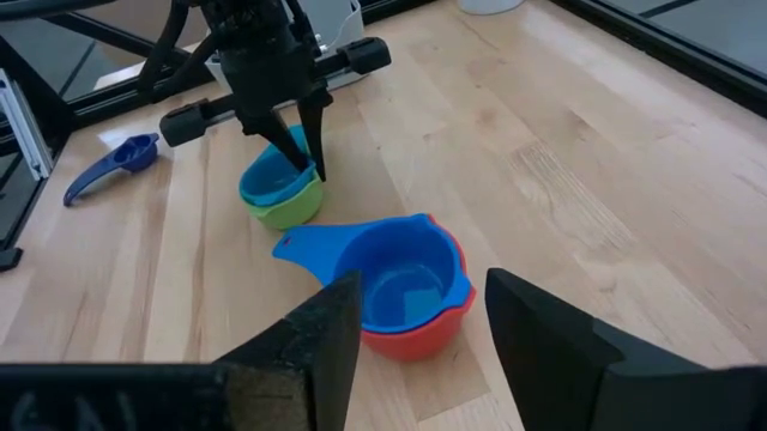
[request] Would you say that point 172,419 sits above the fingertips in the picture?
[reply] No.
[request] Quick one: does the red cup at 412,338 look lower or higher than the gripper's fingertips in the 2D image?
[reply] Lower.
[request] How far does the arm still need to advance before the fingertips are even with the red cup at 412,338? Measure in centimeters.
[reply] Approx. 8 cm.
